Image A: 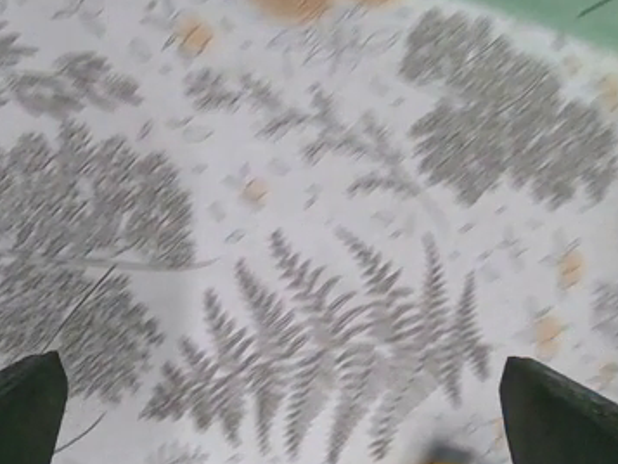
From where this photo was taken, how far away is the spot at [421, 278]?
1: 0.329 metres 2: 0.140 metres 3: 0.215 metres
1: 0.329 metres
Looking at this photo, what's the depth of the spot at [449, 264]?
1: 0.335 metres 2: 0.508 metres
1: 0.335 metres
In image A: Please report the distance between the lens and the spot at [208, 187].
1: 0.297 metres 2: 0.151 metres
1: 0.297 metres
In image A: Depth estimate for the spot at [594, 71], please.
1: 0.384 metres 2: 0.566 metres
1: 0.384 metres
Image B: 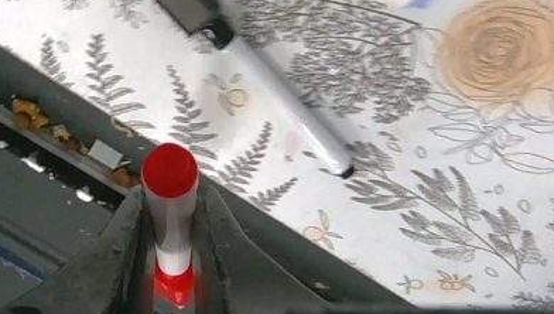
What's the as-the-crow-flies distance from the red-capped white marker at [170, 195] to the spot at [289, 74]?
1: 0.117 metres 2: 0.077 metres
1: 0.117 metres
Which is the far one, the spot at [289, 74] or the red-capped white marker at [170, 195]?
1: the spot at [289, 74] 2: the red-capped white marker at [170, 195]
1: the spot at [289, 74]
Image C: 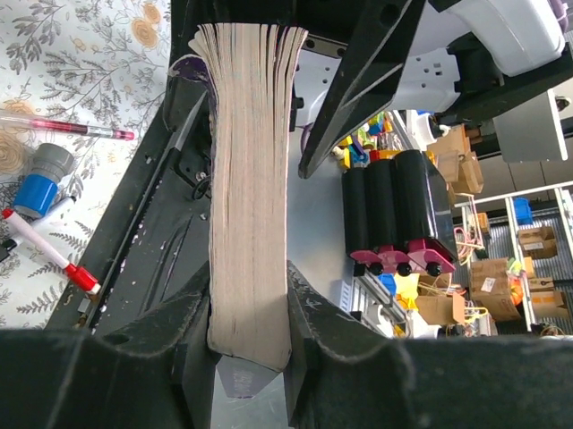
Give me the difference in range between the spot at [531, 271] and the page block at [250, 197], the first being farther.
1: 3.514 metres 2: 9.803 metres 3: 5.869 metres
1: 3.514 metres
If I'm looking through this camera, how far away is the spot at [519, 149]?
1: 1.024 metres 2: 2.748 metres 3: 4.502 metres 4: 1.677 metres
1: 1.024 metres
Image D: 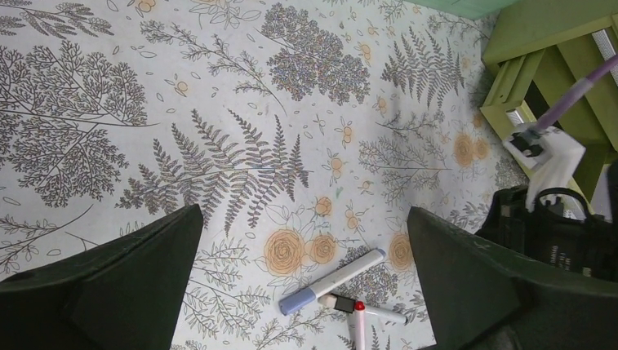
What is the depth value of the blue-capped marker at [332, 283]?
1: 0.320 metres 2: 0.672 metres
1: 0.320 metres
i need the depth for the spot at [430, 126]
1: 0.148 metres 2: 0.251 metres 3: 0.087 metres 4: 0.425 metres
4: 0.425 metres
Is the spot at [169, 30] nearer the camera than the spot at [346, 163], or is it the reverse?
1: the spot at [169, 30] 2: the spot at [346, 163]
1: the spot at [169, 30]
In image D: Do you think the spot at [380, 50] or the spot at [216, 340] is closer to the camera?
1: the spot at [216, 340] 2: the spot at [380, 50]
1: the spot at [216, 340]
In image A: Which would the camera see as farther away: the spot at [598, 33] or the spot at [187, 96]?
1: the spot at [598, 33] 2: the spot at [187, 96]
1: the spot at [598, 33]
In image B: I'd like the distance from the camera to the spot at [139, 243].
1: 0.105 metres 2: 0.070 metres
1: 0.105 metres
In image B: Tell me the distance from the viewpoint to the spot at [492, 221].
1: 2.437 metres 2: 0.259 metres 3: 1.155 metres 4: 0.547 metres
2: 0.259 metres
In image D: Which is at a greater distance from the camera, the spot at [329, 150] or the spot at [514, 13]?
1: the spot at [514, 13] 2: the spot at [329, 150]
1: the spot at [514, 13]
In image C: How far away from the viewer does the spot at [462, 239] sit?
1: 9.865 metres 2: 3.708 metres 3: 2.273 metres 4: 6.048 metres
2: 3.708 metres
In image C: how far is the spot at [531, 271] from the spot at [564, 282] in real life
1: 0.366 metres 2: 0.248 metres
2: 0.248 metres
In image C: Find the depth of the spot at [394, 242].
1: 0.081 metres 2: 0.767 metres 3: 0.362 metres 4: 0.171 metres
2: 0.767 metres
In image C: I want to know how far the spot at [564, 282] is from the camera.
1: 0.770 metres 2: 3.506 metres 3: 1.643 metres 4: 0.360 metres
2: 3.506 metres
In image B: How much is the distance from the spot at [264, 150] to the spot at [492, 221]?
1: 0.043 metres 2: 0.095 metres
2: 0.095 metres
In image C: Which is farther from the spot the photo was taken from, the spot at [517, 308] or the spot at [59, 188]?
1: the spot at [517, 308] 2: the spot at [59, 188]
1: the spot at [517, 308]
